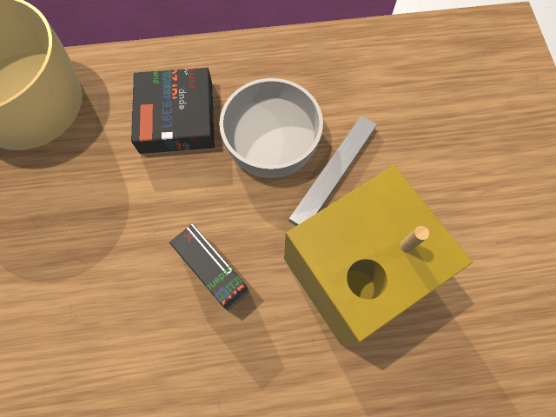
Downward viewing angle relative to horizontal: 71 degrees
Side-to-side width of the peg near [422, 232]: 0.7 cm
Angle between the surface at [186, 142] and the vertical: 0 degrees
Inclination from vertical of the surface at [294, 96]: 8 degrees
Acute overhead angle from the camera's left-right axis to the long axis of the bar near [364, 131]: 56 degrees
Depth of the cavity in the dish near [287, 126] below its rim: 1.9 cm
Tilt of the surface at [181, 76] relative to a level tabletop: 0 degrees
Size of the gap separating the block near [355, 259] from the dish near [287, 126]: 5.0 cm
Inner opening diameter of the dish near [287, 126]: 7.2 cm
